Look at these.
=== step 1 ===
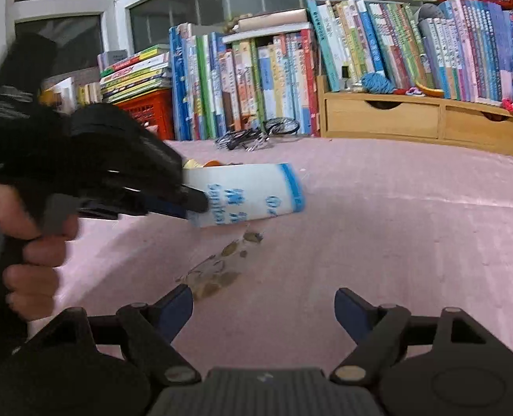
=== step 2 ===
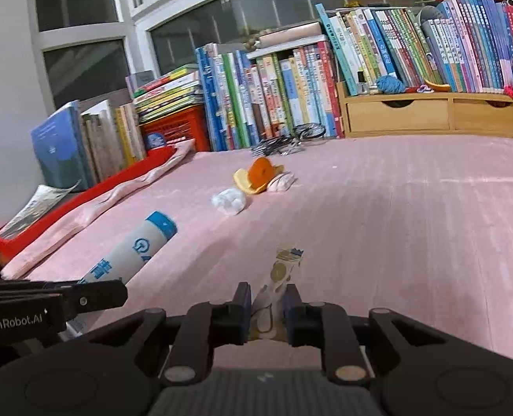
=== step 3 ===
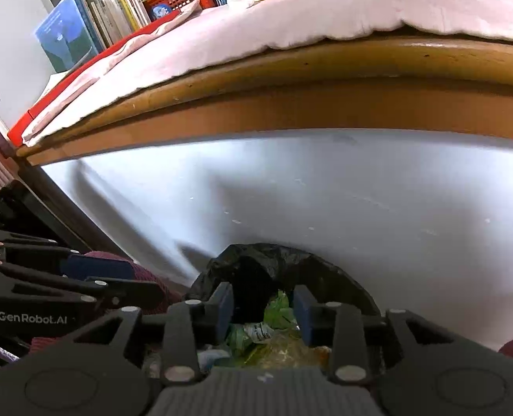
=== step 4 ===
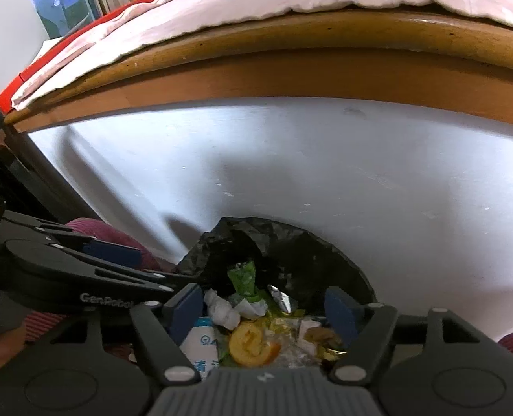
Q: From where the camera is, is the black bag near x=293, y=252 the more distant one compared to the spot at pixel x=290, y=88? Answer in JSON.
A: {"result": true}
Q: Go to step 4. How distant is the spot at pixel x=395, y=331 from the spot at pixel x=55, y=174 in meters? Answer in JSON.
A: {"result_m": 0.904}
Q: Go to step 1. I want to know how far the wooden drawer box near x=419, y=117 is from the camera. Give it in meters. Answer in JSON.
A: {"result_m": 0.493}
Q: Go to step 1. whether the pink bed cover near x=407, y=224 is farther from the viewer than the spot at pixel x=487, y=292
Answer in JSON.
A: {"result": true}
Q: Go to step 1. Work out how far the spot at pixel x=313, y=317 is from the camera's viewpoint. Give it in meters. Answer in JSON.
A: {"result_m": 0.165}
